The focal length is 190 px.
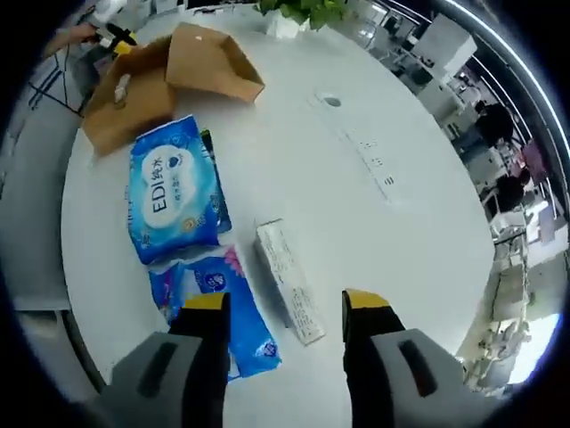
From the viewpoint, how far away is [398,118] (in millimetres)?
425

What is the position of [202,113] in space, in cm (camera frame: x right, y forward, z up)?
(-14.4, 26.9, 16.6)

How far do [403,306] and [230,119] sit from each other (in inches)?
16.35

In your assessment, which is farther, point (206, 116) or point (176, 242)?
point (206, 116)

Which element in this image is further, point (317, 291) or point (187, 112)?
point (187, 112)

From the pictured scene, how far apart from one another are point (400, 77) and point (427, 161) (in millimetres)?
3767

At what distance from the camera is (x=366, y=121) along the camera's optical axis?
363 mm

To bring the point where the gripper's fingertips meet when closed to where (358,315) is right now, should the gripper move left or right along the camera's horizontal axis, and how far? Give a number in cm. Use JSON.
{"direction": "right", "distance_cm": 2.2}

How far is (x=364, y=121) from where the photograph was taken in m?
0.361

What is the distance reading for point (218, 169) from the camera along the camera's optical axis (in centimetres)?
24.1

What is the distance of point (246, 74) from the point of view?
289 millimetres

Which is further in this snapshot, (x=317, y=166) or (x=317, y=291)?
(x=317, y=166)

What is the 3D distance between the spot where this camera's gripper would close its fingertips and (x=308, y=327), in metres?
0.048

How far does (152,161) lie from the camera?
7.45 inches

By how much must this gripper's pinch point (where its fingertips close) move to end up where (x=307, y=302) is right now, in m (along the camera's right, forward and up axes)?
(0.007, 0.020, -0.024)

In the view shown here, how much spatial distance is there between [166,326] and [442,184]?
0.637 m

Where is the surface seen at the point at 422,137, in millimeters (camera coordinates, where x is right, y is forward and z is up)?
(417, 430, 222)

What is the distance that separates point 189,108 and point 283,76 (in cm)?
23.2

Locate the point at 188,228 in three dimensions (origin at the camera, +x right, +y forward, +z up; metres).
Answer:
(-0.098, 0.169, -0.018)

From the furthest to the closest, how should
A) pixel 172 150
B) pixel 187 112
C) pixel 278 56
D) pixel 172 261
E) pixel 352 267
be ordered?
pixel 278 56
pixel 187 112
pixel 352 267
pixel 172 150
pixel 172 261

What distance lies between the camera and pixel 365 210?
0.272m

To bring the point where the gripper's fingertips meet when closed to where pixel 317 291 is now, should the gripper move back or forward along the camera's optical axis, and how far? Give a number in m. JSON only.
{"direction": "forward", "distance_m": 0.086}

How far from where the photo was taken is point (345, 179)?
0.284 meters

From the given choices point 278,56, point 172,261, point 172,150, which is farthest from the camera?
point 278,56

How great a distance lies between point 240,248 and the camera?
0.212m

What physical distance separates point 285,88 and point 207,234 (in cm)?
33.8

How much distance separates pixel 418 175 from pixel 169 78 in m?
0.507
